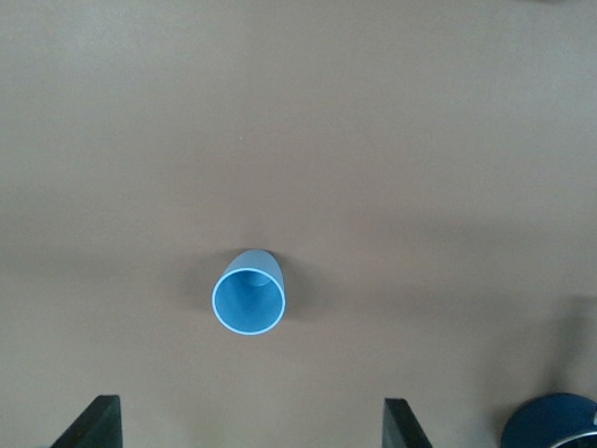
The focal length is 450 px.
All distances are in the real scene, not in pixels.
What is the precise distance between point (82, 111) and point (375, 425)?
576mm

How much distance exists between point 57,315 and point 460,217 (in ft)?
1.797

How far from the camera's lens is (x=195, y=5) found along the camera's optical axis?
495 millimetres

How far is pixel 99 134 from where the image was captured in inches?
20.90

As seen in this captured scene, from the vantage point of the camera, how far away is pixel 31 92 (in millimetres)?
518

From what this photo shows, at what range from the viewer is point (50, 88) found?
51.7 cm

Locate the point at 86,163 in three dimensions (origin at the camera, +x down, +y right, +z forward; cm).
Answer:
(-7.4, -25.9, 54.0)

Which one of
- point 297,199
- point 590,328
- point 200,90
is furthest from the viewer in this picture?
point 590,328

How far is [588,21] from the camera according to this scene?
1.649ft

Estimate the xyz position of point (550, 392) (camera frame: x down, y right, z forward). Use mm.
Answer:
(238, 357, 627)

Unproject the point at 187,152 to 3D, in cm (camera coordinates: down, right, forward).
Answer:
(-8.5, -13.3, 53.7)

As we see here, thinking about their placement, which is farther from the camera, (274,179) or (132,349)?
(132,349)

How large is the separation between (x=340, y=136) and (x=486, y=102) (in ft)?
0.563

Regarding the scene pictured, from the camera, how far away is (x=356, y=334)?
0.602m

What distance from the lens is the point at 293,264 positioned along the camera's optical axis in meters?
0.575

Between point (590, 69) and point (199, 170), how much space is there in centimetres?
46.2

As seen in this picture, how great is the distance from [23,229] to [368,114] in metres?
0.456

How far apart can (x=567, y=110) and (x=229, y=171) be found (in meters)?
0.400

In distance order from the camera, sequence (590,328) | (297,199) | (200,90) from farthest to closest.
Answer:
1. (590,328)
2. (297,199)
3. (200,90)

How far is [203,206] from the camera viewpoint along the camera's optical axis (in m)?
0.554

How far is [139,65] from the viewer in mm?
511

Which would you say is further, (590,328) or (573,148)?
(590,328)

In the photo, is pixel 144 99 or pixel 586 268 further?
pixel 586 268
